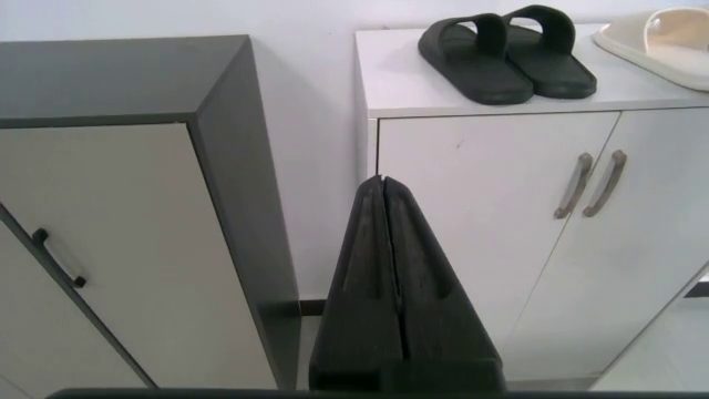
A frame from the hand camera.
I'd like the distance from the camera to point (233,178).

14.7 inches

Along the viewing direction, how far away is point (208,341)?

19.7 inches

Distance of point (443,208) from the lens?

14.1 inches

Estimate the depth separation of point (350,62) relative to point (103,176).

6.5 inches

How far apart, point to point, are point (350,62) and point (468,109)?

9.4 inches

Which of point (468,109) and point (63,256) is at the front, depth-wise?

Point (468,109)

